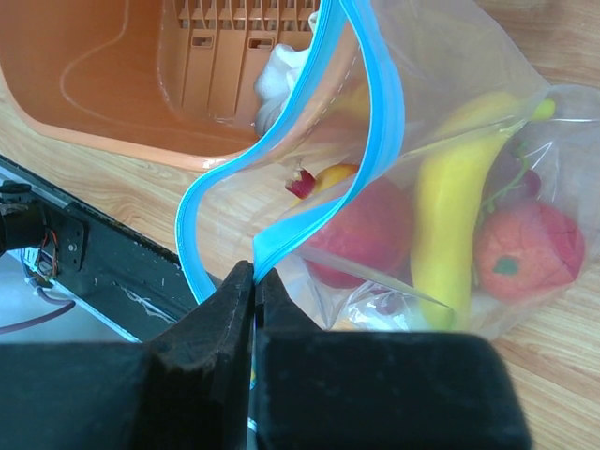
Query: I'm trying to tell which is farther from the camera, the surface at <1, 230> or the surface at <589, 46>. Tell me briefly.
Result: The surface at <1, 230>, I'd say.
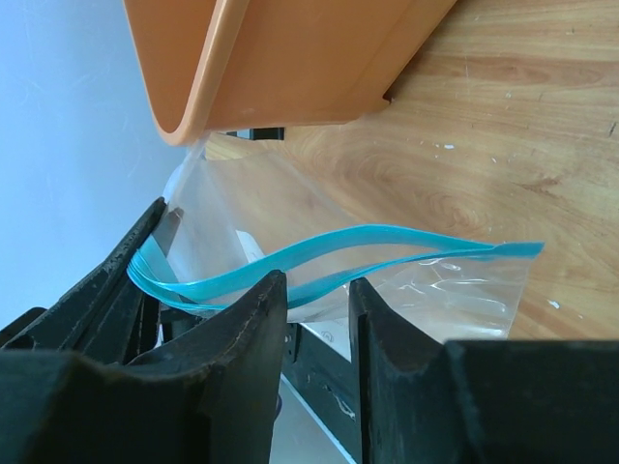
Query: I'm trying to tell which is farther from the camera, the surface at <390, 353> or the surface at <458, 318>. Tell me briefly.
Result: The surface at <458, 318>, I'd say.
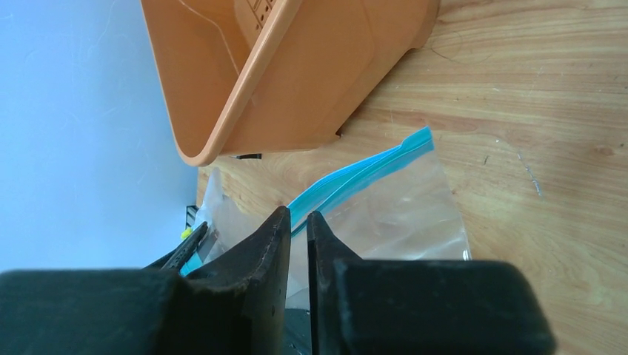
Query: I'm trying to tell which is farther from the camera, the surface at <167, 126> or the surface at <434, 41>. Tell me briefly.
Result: The surface at <167, 126>, I'd say.
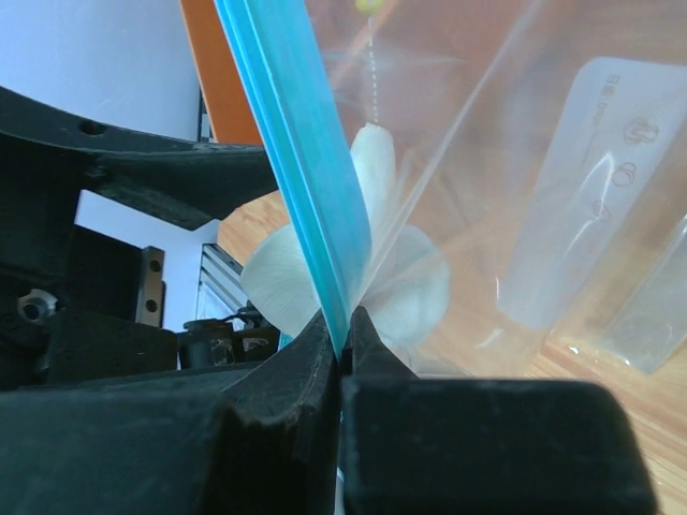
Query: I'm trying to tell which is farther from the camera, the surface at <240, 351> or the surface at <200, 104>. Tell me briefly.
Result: The surface at <200, 104>, I'd say.
